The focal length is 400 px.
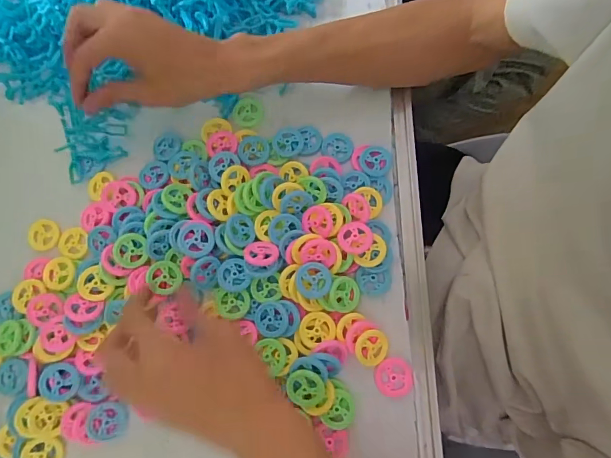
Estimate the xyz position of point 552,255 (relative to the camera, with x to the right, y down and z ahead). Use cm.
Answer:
(21.4, 2.3, 34.9)

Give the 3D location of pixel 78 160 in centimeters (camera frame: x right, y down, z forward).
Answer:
(-21.6, -6.5, 38.4)

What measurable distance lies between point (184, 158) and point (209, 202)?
57mm

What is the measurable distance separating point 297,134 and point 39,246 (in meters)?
0.260

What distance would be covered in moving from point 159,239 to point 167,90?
12.5cm

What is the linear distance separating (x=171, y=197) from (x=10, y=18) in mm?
250

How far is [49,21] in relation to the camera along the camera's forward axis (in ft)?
1.288

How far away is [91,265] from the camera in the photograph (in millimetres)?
353

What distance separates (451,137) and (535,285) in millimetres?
543

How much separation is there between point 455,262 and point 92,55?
0.375 m

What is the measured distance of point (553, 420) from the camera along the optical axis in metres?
0.368

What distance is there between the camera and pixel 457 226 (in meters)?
0.426

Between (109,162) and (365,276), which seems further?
(109,162)

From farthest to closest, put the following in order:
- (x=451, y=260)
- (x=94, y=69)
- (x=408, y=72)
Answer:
(x=451, y=260)
(x=408, y=72)
(x=94, y=69)

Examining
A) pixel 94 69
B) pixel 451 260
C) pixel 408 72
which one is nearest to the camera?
pixel 94 69

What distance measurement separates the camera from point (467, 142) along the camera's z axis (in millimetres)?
537

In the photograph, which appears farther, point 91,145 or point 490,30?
point 91,145

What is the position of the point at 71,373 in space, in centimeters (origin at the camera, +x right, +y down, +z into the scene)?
(-19.1, 11.8, 32.9)

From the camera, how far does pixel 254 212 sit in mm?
360

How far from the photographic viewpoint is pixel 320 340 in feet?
1.085

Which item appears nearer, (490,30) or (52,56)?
(490,30)

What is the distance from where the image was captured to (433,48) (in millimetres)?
350

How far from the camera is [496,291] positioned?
379 mm
